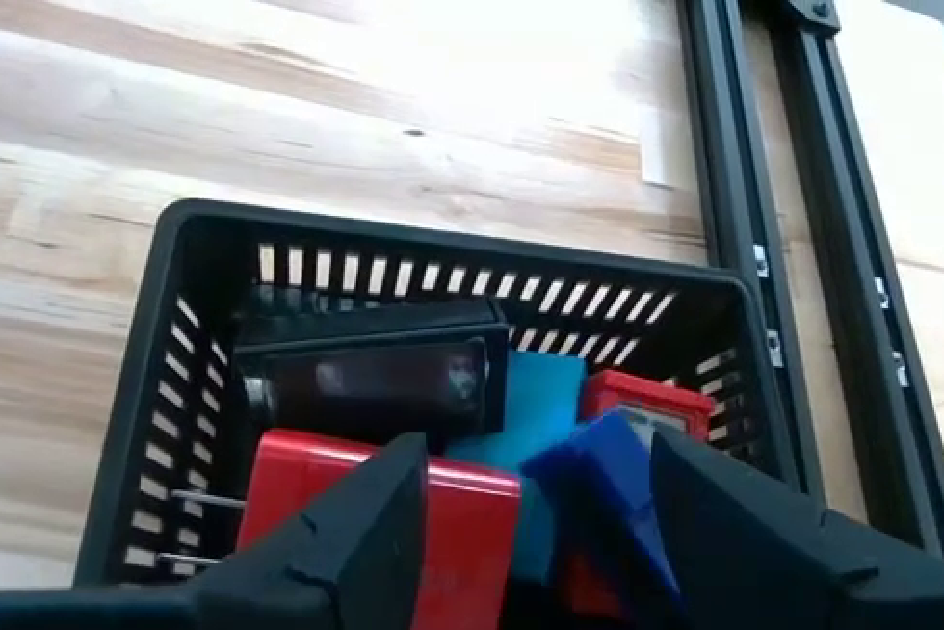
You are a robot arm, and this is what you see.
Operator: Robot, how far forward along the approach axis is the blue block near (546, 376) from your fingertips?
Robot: It's 0.063 m.
